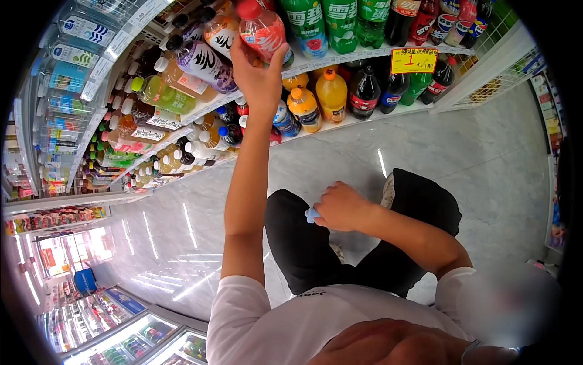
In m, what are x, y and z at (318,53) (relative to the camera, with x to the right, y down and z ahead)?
(0.065, -0.268, 0.308)

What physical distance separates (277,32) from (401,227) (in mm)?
360

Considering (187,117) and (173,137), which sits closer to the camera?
(187,117)

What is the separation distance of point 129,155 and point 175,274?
1.097 metres

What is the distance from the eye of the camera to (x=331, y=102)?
52.0 centimetres

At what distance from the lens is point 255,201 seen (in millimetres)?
335

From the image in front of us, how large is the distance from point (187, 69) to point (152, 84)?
124mm

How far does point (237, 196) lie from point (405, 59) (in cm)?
49.1

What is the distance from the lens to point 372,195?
0.793m

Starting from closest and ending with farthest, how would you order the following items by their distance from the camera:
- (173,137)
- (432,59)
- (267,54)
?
(267,54) < (432,59) < (173,137)

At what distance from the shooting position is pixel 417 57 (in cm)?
28.4

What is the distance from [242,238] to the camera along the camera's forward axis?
322 millimetres

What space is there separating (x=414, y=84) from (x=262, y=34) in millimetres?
533

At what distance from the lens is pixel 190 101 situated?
0.400 meters

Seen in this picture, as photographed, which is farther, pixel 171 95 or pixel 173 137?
pixel 173 137

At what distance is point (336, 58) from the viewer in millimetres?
322

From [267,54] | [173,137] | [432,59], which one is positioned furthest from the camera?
[173,137]

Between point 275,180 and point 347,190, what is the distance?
0.571 m

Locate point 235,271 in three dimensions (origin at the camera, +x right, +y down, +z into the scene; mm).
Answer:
(-88, 148, 288)

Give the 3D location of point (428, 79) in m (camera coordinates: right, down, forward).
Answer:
(0.459, -0.338, 0.398)

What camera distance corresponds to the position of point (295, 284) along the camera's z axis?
0.540 metres

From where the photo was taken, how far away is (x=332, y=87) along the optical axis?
17.87 inches
